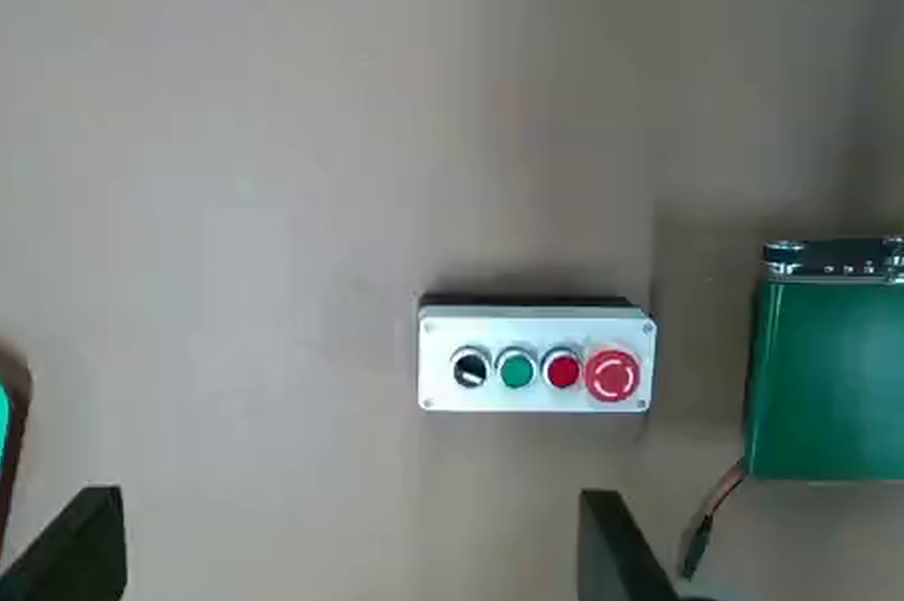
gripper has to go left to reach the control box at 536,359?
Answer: No.
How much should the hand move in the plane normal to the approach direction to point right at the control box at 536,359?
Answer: 4.0 inches right, then 3.0 inches down.
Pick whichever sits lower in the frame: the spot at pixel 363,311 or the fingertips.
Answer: The fingertips.
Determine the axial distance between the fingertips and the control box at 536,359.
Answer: 15.6 inches.
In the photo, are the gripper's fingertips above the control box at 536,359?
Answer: No.
